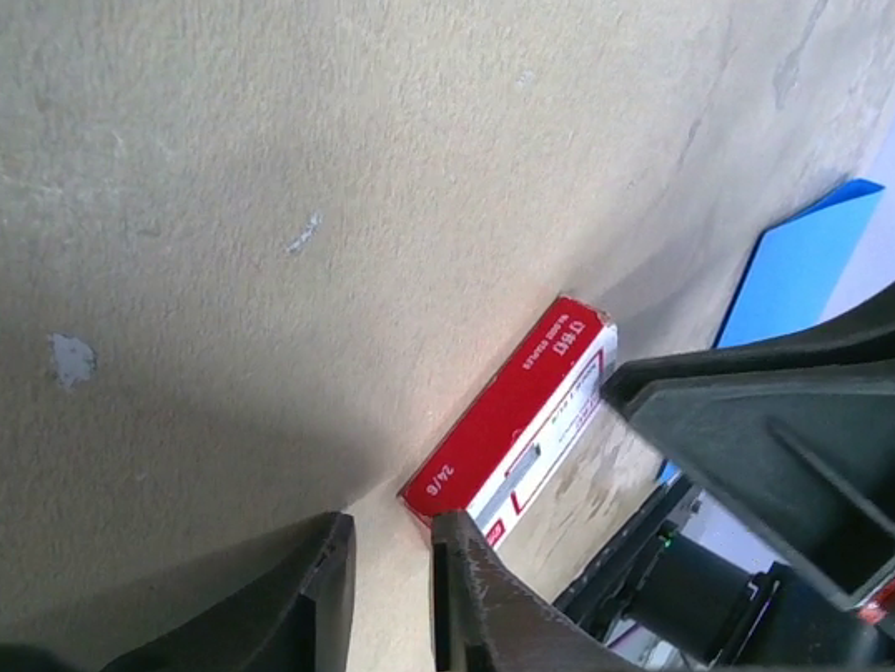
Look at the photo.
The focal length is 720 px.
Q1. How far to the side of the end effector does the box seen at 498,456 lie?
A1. My estimate is 22mm right.

